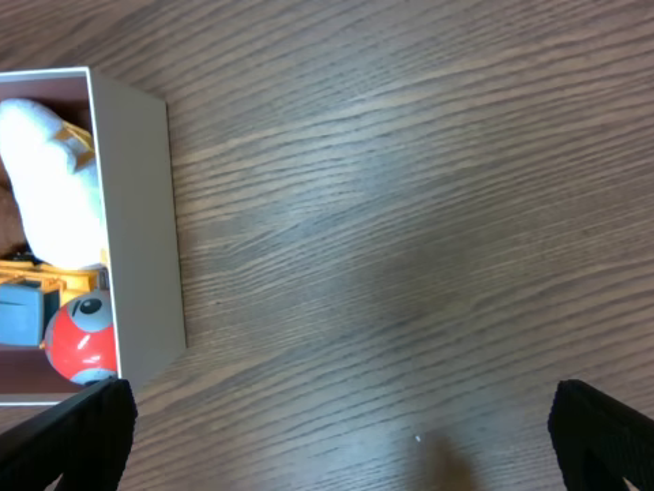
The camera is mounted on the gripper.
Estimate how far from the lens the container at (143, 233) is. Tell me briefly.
Estimated at 28.9 centimeters.
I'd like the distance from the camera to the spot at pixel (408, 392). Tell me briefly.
33.7 centimeters, roughly.
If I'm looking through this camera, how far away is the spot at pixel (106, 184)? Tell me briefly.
It's 25.0 centimeters away.
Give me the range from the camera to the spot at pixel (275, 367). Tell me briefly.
Around 34.6 centimeters.
